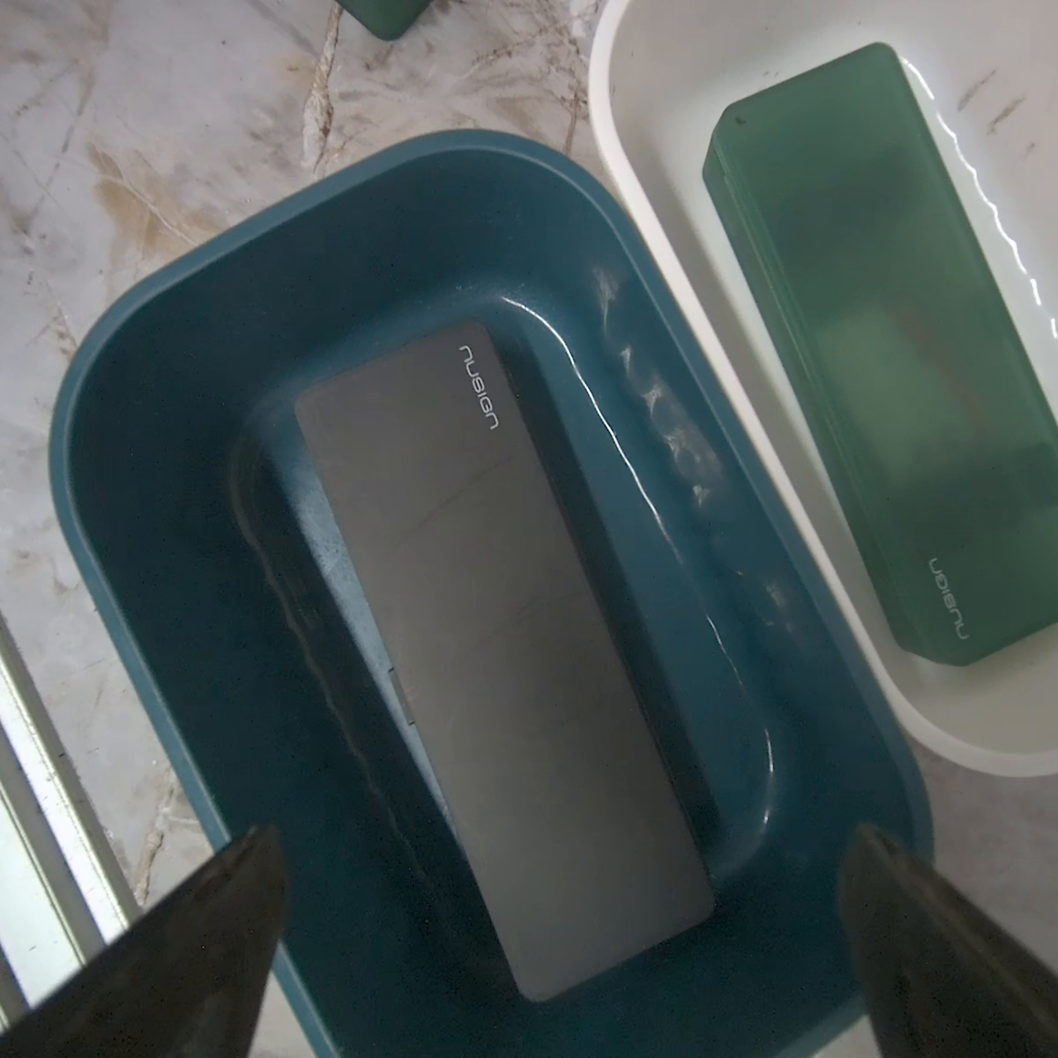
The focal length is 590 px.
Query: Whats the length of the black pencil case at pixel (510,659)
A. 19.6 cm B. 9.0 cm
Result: A
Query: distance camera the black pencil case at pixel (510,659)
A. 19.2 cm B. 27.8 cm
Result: A
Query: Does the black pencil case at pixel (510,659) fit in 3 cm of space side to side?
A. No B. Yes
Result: A
